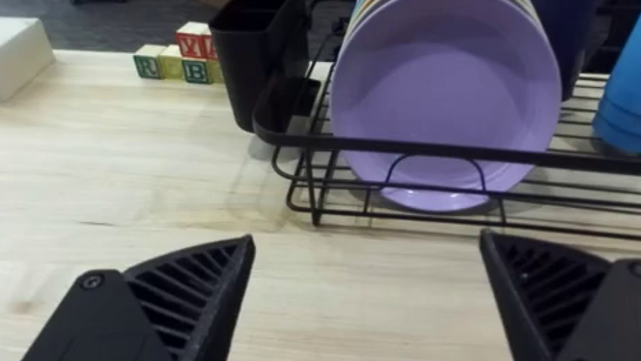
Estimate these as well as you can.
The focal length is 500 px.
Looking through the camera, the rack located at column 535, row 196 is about 41.8 centimetres away.
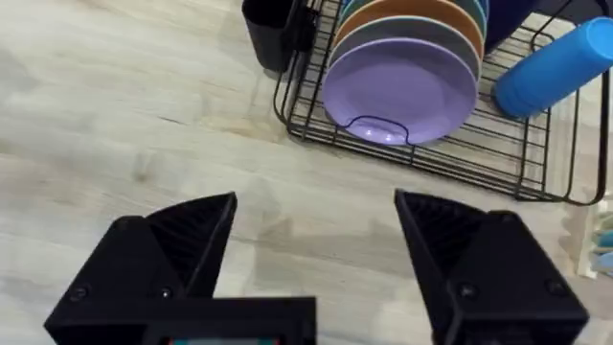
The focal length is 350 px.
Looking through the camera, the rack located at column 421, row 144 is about 50.0 centimetres away.
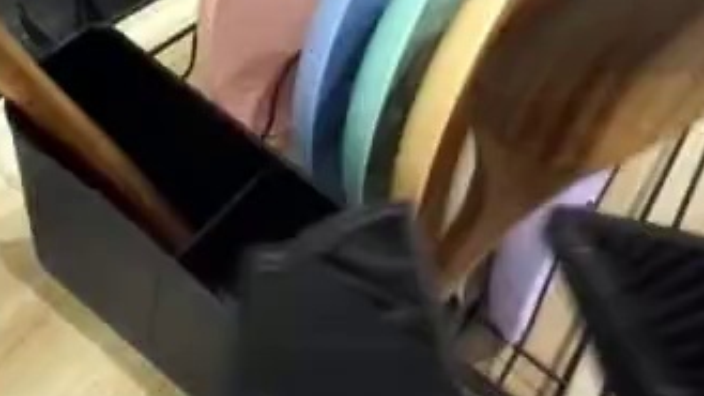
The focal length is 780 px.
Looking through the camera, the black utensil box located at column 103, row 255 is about 25.7 centimetres away.
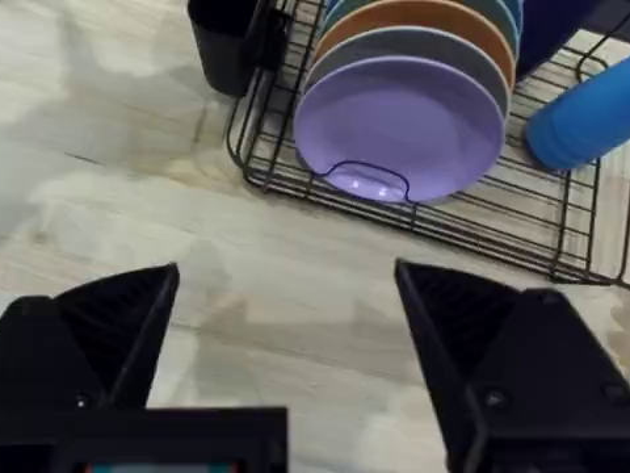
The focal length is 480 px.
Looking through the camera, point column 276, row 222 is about 47.3 centimetres away.
